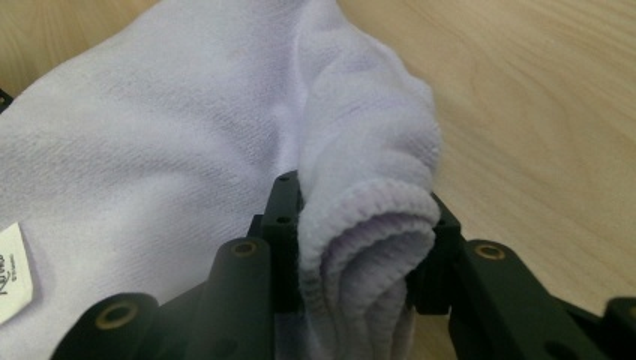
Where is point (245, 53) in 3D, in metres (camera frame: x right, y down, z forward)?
(-0.033, -0.057, 0.147)

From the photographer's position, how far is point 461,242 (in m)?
0.075

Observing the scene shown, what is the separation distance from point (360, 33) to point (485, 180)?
77 mm

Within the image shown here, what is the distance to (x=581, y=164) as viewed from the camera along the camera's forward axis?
11.0 centimetres

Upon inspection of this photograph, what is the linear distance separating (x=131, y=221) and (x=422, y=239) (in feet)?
0.332

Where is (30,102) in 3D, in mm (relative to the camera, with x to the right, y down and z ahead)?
(-120, -32, 135)

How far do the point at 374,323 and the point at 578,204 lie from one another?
0.261 ft

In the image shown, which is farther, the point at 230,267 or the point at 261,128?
the point at 261,128

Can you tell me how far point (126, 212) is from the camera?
12.0cm

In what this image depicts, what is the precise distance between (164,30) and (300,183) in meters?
0.124

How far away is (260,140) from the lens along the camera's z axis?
13.3 cm

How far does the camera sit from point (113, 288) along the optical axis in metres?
0.109

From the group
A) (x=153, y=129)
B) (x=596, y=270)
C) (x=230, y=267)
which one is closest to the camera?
(x=230, y=267)

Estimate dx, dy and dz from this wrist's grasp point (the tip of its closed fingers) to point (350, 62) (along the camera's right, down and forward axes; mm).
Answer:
(2, -47, 0)

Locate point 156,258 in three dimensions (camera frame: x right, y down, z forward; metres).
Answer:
(-0.055, 0.027, 0.111)

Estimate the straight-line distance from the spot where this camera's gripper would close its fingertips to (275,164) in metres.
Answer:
0.034

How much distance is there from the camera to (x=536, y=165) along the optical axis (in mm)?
113

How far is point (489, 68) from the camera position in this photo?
0.135 metres

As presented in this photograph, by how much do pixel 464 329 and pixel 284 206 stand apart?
49 millimetres

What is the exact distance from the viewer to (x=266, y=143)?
0.134 meters

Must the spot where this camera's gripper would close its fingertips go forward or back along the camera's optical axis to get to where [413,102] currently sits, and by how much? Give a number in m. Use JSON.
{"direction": "back", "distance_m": 0.022}

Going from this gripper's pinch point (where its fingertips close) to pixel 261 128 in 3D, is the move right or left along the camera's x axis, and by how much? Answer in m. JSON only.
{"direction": "left", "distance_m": 0.032}

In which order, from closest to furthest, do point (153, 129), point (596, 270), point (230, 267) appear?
point (230, 267), point (596, 270), point (153, 129)

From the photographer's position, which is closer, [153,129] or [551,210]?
[551,210]

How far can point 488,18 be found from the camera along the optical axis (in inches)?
5.76

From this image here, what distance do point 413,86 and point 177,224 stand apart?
10.2cm

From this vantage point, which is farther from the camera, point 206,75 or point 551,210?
point 206,75
